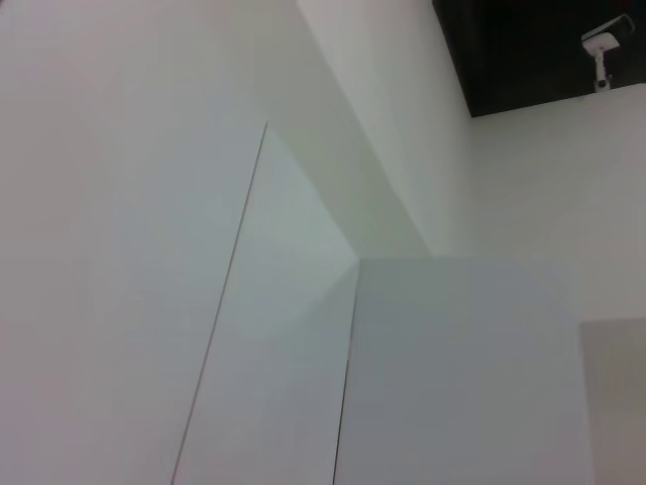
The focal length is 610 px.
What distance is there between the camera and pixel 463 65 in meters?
2.463

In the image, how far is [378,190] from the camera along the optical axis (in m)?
1.367

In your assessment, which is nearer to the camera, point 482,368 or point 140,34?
point 140,34

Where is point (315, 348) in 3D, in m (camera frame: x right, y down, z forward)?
(-0.001, 0.163, 0.970)

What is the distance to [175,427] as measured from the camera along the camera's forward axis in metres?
0.632

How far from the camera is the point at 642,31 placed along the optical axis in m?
2.351

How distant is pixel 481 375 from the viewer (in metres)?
1.003

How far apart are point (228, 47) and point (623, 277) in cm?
160.9

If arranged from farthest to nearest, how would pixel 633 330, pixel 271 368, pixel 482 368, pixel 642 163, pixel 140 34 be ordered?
pixel 642 163 > pixel 633 330 > pixel 482 368 > pixel 271 368 > pixel 140 34

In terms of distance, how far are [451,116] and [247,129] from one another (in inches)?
60.10

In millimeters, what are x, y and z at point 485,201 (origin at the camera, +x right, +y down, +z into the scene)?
(635, -164, 2325)

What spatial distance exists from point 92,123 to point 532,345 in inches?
29.81

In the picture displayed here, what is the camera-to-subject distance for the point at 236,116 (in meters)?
0.802

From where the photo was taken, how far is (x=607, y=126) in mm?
2310

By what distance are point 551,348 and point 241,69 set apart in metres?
0.643

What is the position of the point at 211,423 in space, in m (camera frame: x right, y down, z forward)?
(-0.118, 0.201, 0.694)

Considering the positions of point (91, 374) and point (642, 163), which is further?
point (642, 163)

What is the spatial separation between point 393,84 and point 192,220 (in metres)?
1.020

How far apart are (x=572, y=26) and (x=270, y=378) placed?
2163 mm

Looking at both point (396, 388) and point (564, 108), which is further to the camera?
point (564, 108)

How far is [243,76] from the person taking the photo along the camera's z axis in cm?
83.7

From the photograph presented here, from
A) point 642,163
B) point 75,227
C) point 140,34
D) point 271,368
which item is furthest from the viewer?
point 642,163

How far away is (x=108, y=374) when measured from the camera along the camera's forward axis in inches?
21.74
